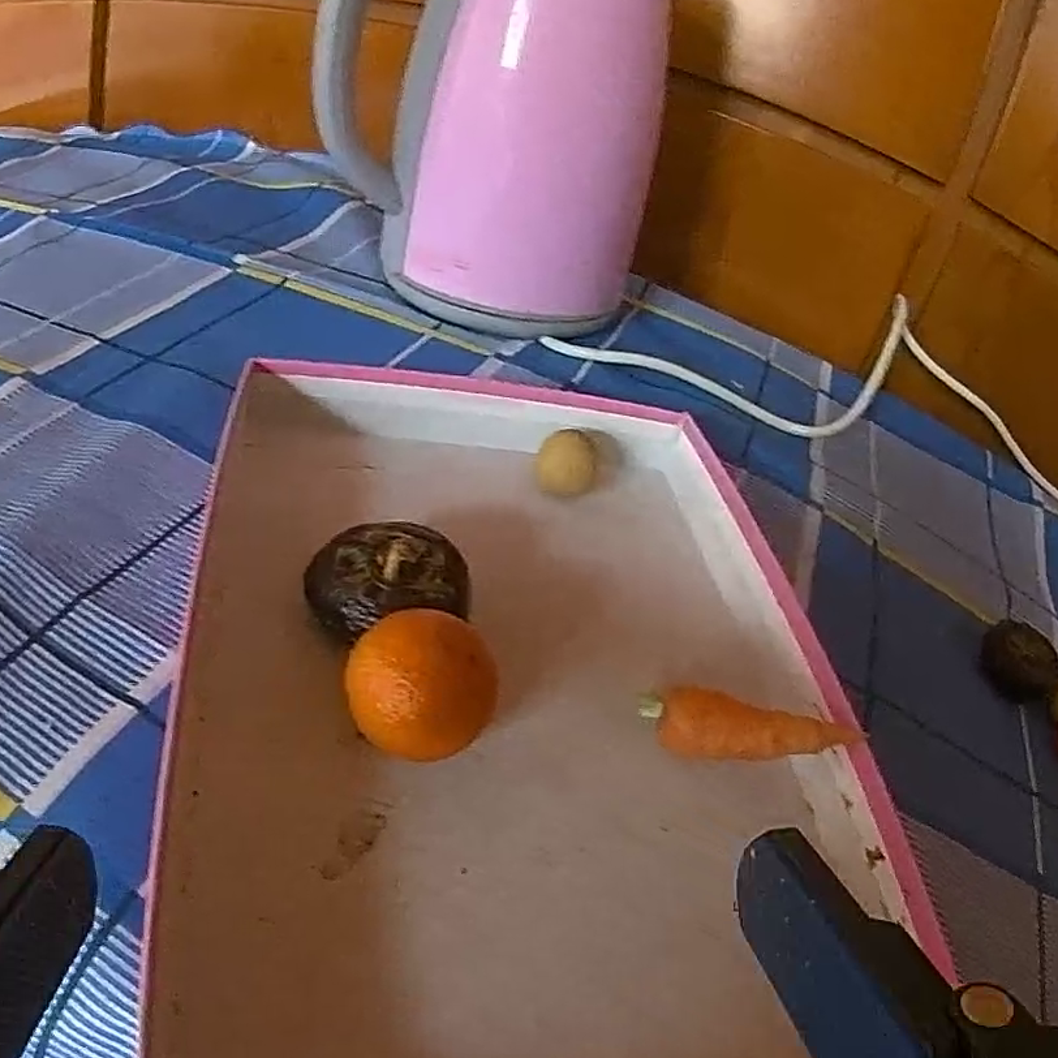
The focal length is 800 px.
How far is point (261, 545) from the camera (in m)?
0.259
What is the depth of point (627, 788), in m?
0.214
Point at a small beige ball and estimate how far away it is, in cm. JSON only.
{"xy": [568, 460], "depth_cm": 29.9}
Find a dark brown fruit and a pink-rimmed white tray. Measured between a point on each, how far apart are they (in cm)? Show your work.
Dark brown fruit: pixel (386, 577), depth ≈ 22.4 cm
Pink-rimmed white tray: pixel (761, 564), depth ≈ 26.0 cm
Difference across the image ≈ 12.9 cm
Depth difference = 26.0 − 22.4 = 3.6 cm
Straight-line distance = √(difference across the image² + depth difference²) = √(12.9² + 3.6²) = 13.4 cm
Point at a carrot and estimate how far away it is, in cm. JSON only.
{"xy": [748, 725], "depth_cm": 21.4}
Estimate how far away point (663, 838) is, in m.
0.204
